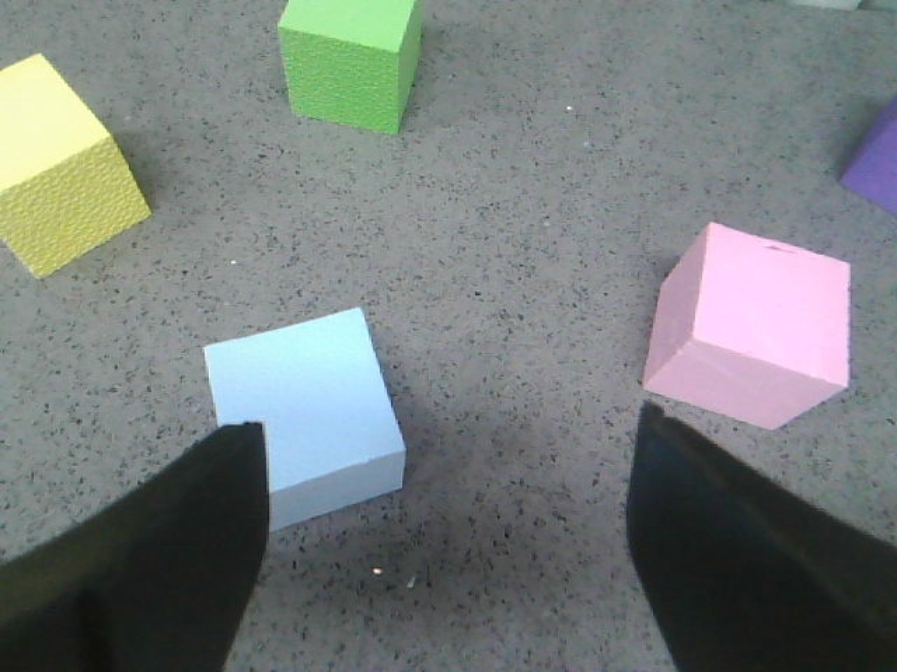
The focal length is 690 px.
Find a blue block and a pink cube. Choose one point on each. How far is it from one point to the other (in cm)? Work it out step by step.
Blue block: pixel (306, 378), depth ≈ 25.1 cm
Pink cube: pixel (751, 321), depth ≈ 28.0 cm
Gap across the image ≈ 17.6 cm
Depth gap = 28.0 − 25.1 = 2.9 cm
Distance = √(gap across the image² + depth gap²) = √(17.6² + 2.9²) = 17.8 cm
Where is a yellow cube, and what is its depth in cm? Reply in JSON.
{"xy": [70, 192], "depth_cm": 30.1}
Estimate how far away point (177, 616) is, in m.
0.083
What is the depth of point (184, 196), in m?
0.354
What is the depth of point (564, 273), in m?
0.353
